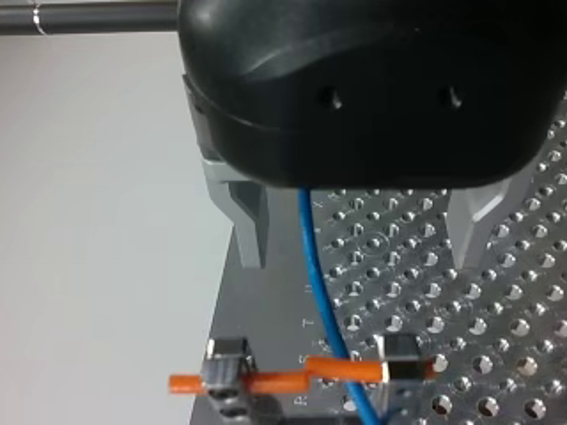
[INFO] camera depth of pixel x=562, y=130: 338 millimeters
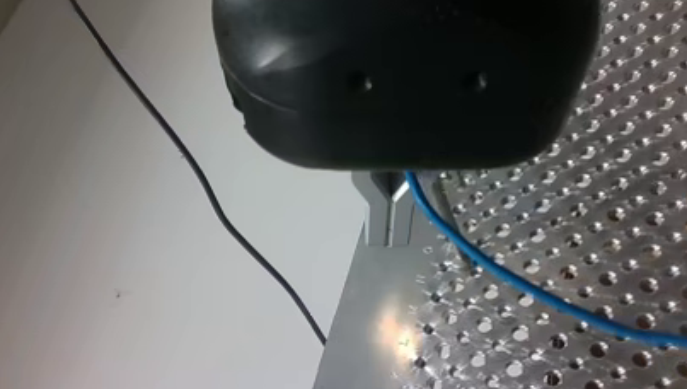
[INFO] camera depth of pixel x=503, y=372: 283 millimeters
